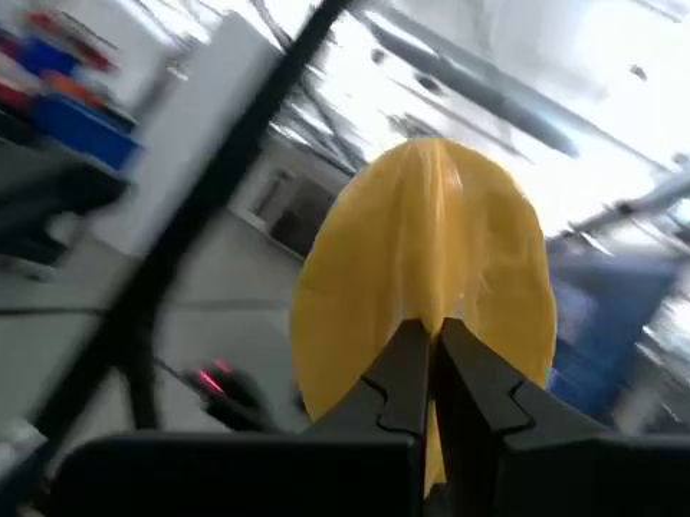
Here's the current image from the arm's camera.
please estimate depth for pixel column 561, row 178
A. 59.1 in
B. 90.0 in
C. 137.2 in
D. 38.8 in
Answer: C
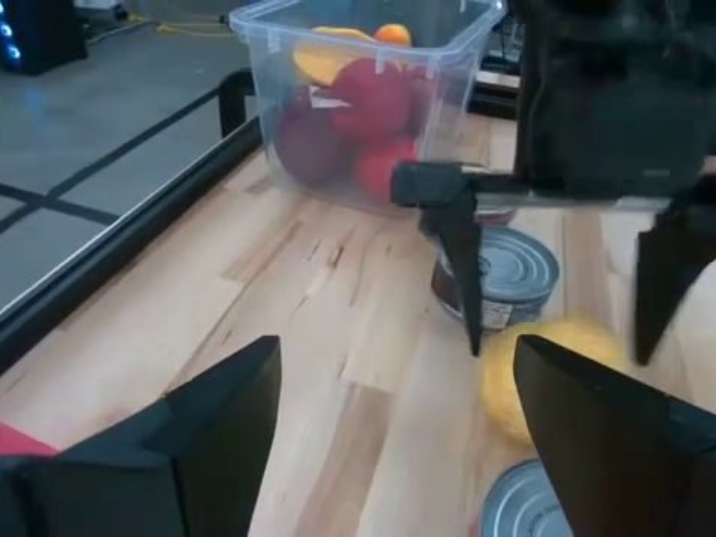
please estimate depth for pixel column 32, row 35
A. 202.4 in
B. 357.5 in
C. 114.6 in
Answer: C
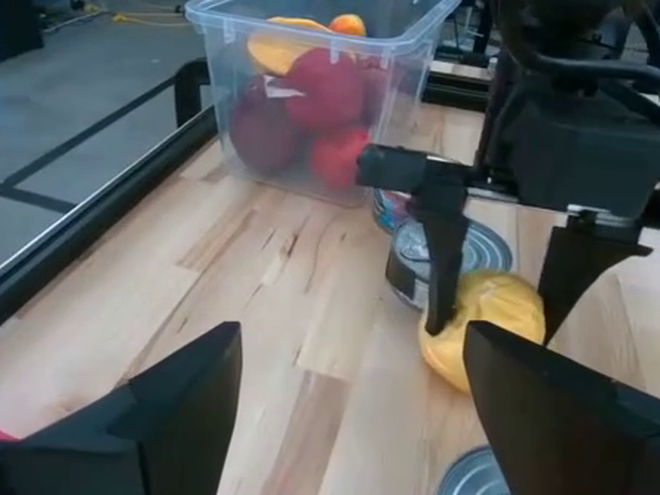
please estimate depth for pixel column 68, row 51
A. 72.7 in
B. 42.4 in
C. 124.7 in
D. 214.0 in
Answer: C
